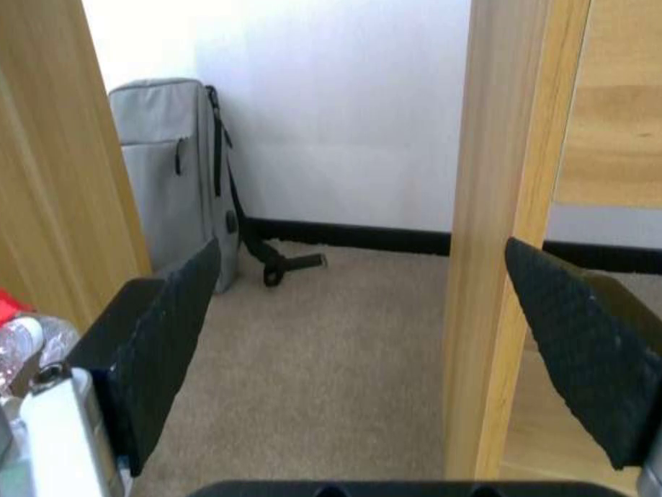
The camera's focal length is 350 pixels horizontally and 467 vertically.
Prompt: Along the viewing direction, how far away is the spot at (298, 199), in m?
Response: That's 0.995m.

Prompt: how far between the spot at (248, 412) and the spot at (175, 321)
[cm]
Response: Straight line: 58.0cm.

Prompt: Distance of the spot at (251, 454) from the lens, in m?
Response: 0.568m or so.

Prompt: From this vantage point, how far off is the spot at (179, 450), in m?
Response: The depth is 0.579m.

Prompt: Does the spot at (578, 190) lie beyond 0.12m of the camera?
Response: yes

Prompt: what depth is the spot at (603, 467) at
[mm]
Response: Its depth is about 431mm.

